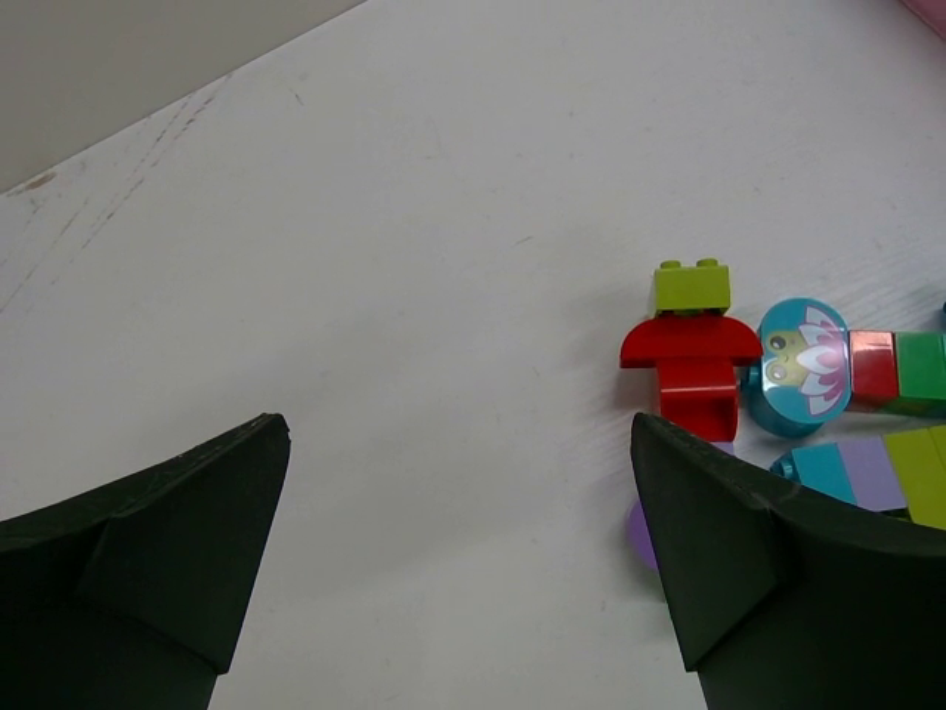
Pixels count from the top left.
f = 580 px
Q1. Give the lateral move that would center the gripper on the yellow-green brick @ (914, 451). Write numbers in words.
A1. Right: one hundred ninety-six millimetres

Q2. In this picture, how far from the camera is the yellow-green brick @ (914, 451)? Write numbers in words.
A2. Two hundred forty-eight millimetres

